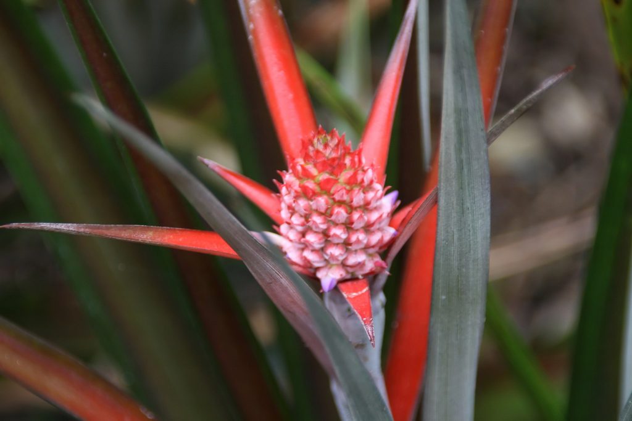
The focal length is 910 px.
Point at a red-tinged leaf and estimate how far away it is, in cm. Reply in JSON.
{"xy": [176, 214], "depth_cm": 52.6}
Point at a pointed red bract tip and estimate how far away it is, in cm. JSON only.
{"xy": [249, 189], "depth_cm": 43.3}
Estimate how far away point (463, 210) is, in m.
0.388
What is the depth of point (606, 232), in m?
0.526
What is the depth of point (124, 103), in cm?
49.5
